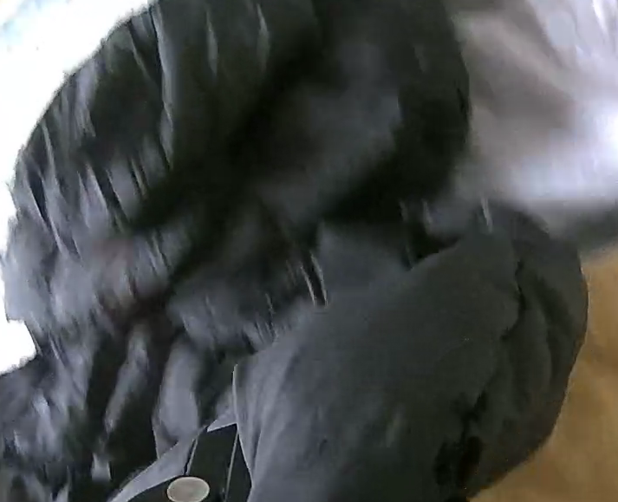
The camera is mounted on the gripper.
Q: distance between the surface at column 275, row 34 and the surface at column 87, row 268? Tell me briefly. Around 210mm, point to point.
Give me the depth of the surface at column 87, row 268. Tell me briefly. 366mm or so.
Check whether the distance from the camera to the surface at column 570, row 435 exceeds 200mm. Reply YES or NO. YES
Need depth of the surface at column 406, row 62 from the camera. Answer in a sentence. I'd estimate 317mm.
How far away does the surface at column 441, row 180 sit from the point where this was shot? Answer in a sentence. I'd estimate 333mm.
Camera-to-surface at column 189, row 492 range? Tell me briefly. 84mm.
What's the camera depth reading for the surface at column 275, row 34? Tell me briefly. Roughly 325mm.
